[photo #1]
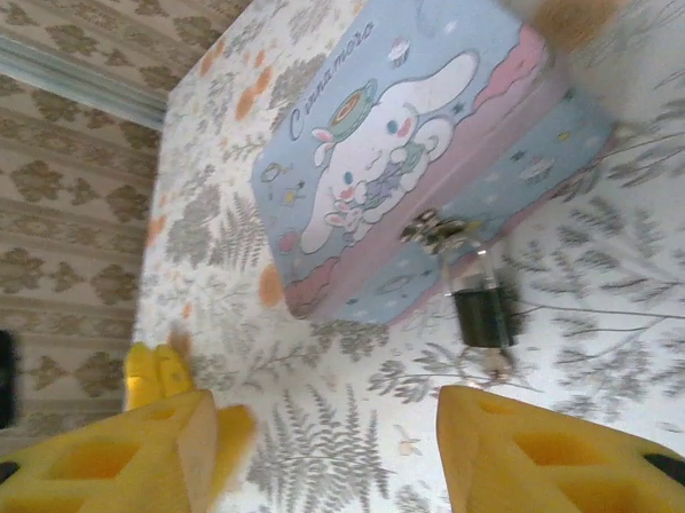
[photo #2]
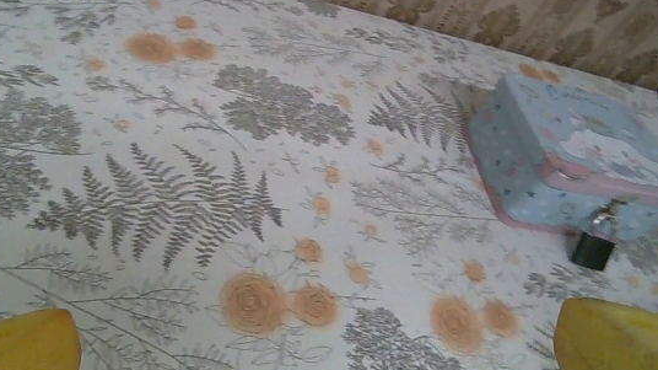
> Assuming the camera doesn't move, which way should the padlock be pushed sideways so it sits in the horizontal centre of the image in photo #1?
Left.
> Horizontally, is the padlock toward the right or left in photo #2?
Right.
